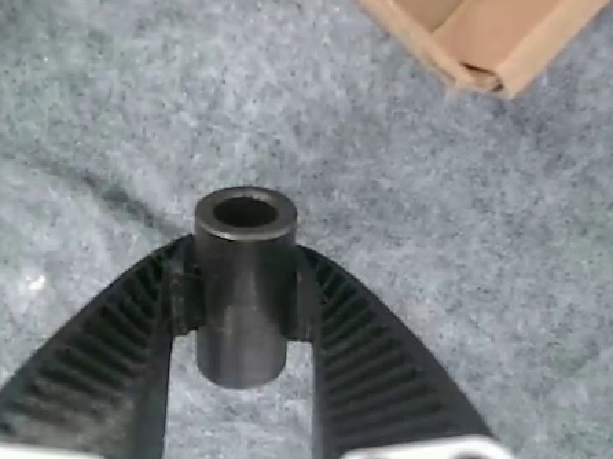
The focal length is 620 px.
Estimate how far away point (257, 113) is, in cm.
14.6
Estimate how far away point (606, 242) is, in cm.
15.2
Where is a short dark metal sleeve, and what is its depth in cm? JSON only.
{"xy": [228, 249], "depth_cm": 11.0}
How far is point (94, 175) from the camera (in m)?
0.146
